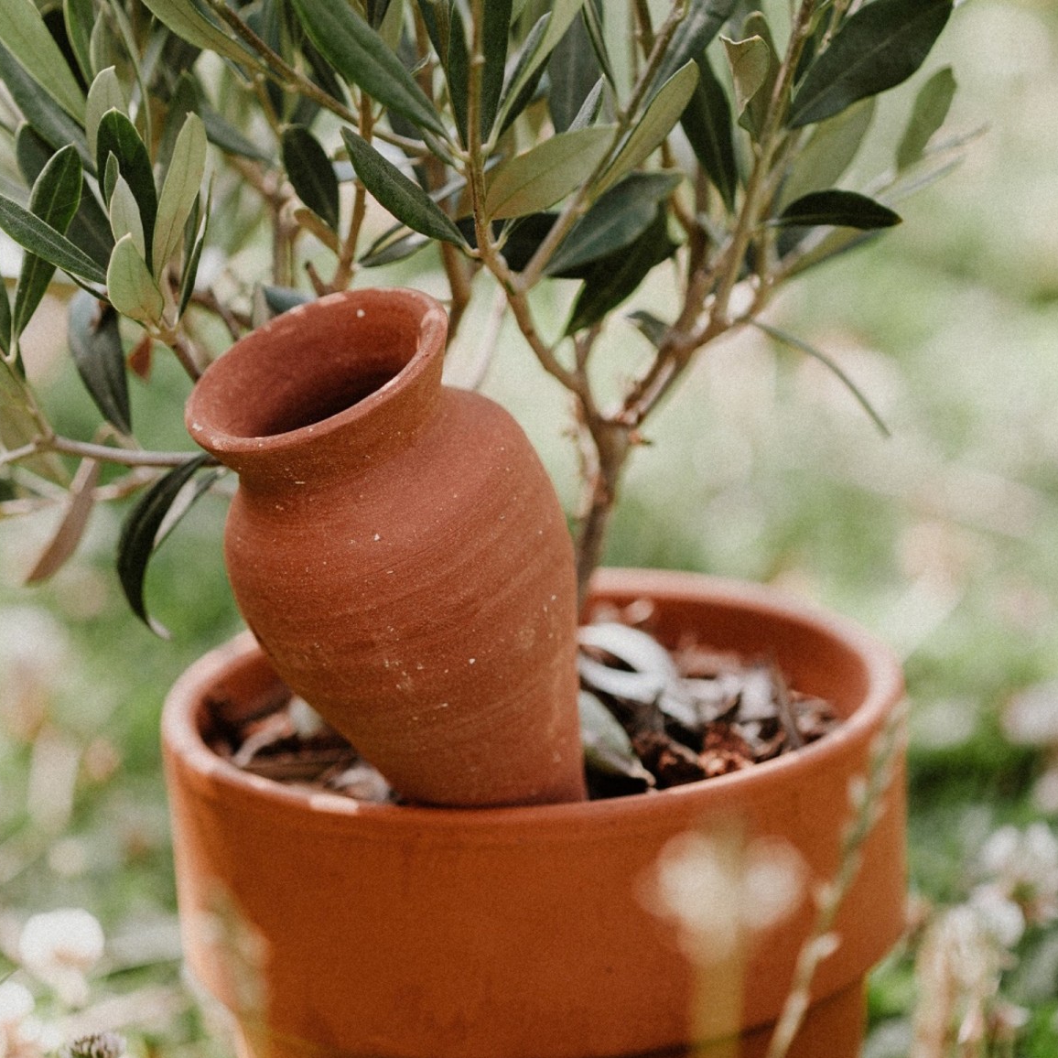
depth to the olla neck: 511 mm
the spot at pixel (x=549, y=911) z-depth: 500 mm
the olla neck at (x=324, y=389) ↔ the spot at pixel (x=323, y=1036) distance: 156 mm
the spot at pixel (x=481, y=506) depth from viewpoint: 484 mm
